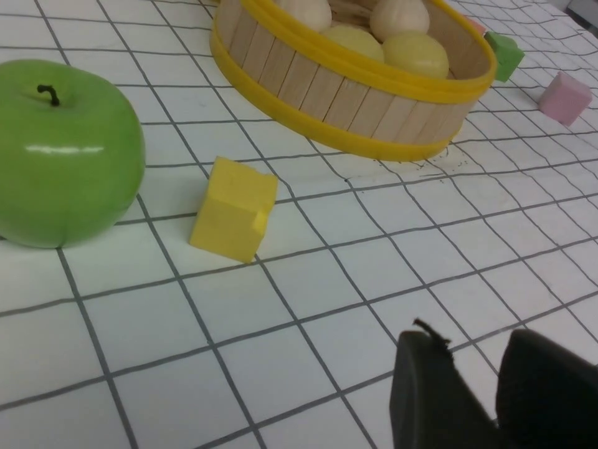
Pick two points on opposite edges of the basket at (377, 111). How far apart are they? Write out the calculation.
Physical size: about 18.8 cm
Edges: (228, 80), (492, 80)
Size in the image = 492 - 228 = 264 px
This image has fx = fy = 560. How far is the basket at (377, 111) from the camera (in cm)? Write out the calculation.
Distance from the camera = focal length * physical size / size in the image = 560 * 18.8 / 264 = 39.9 cm
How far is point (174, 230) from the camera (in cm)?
28.7
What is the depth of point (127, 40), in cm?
39.8
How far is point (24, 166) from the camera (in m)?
0.212
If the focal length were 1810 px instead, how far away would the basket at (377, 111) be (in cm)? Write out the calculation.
Distance from the camera = focal length * physical size / size in the image = 1810 * 18.8 / 264 = 128.9 cm
